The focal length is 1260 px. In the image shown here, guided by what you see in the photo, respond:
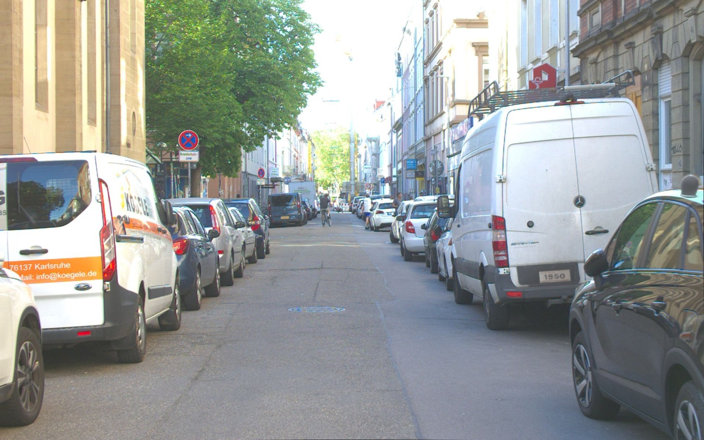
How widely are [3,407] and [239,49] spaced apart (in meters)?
46.1

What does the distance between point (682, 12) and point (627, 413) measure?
14.0 meters

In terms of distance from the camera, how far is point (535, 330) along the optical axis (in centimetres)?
1519

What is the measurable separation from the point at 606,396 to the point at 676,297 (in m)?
2.16

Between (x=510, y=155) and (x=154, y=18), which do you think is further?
(x=154, y=18)

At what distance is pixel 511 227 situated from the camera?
14.0 metres

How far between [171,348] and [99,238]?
2.31 metres

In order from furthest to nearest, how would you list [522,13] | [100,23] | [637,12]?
[522,13], [100,23], [637,12]

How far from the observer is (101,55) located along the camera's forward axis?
3552 centimetres

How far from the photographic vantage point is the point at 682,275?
6597mm

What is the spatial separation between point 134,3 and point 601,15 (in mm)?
15434

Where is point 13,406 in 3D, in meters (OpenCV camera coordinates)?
(-2.19, 1.23, 8.17)

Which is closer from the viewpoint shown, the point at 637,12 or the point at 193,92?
the point at 637,12

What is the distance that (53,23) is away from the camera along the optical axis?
29.6 metres

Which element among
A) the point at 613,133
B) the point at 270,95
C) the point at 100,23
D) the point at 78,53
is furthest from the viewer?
the point at 270,95

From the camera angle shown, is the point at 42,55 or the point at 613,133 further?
the point at 42,55

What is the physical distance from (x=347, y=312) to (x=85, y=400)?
7.25 meters

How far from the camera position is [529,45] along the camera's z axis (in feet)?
128

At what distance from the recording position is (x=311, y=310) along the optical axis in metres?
17.0

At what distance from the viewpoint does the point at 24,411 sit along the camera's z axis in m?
8.20

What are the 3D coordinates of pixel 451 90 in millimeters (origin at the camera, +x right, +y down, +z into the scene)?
(5483, -6671, 67370)

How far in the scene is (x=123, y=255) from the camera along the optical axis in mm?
10857

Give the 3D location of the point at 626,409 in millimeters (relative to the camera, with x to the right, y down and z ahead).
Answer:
(1871, 1298, 8481)
